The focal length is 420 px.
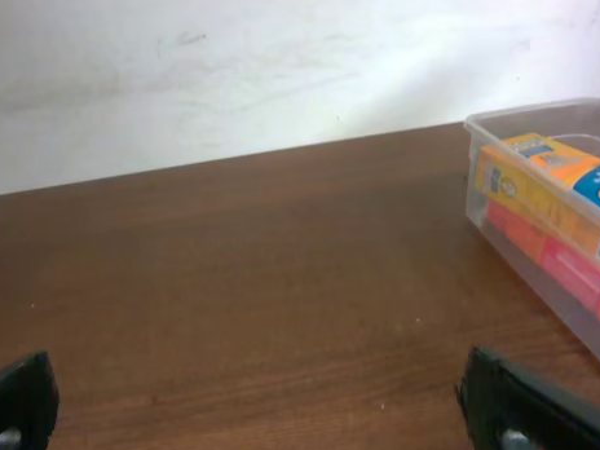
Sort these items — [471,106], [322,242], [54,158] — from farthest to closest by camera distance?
[471,106] > [54,158] > [322,242]

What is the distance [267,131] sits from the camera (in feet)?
1.978

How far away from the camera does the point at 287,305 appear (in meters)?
0.353

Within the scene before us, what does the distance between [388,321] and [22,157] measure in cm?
54.7

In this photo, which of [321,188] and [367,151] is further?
[367,151]

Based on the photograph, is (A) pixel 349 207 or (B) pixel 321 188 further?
(B) pixel 321 188

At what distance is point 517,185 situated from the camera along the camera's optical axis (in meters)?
0.345

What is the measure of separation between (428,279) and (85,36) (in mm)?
487

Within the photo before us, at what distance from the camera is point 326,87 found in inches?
22.88

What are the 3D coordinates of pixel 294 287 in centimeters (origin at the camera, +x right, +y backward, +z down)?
(-0.6, -37.1, 5.5)

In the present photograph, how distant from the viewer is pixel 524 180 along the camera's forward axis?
0.335 metres

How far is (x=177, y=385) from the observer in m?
0.293

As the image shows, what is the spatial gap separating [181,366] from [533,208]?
0.949 feet

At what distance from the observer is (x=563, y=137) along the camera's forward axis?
0.419m

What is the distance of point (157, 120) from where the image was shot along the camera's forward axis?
0.569 metres

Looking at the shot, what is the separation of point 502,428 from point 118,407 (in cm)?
27.0

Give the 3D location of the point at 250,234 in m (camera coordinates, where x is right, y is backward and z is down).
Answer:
(-0.054, -0.445, 0.010)

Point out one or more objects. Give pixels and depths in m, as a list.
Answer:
- white wall (172, 80): 0.543 m
